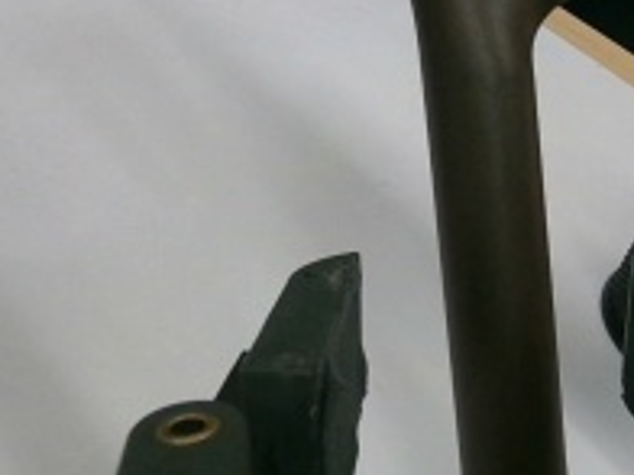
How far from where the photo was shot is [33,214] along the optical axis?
26.2cm

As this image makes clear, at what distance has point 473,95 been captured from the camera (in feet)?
0.27

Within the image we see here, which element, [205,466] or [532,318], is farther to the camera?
[532,318]

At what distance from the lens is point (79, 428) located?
0.20m

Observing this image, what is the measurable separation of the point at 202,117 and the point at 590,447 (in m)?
0.21

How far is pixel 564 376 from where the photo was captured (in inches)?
9.49

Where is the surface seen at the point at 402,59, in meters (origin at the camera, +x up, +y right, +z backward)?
(0.101, 0.050, -0.403)

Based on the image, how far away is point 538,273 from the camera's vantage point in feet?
0.28

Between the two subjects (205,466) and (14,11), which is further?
(14,11)

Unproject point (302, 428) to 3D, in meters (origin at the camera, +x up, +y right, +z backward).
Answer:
(-0.020, -0.001, -0.073)

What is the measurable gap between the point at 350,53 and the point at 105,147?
15.7cm

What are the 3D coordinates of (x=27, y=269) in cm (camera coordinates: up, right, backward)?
(-1.1, -9.1, -24.2)

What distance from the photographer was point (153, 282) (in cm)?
24.6

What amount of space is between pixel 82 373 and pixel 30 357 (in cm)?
1.6

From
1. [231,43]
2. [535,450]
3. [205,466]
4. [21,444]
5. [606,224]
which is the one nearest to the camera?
[205,466]

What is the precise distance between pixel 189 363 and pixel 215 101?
15.1cm

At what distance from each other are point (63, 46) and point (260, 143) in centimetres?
10.4

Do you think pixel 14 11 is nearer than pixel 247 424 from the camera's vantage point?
No

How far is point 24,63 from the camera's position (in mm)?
330

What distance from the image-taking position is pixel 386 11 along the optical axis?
1.465 feet

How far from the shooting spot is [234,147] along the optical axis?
311mm

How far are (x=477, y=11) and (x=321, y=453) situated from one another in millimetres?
54

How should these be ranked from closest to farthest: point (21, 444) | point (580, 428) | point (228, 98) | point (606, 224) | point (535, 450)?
1. point (535, 450)
2. point (21, 444)
3. point (580, 428)
4. point (606, 224)
5. point (228, 98)
